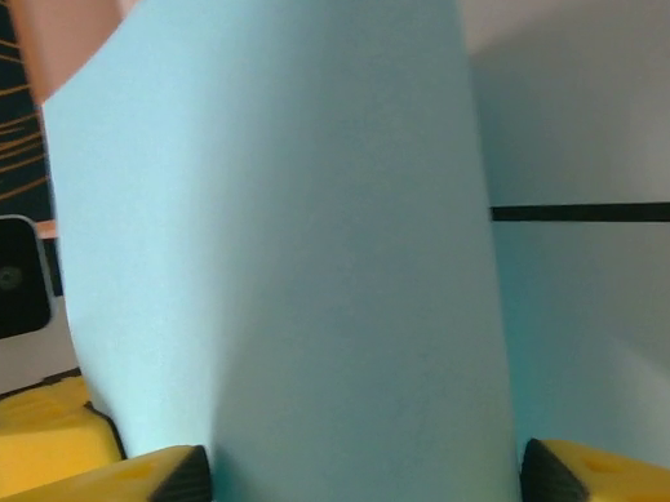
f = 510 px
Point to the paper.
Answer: <292, 289>
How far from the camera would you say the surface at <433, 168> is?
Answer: 78mm
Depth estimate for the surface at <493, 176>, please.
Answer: 136mm
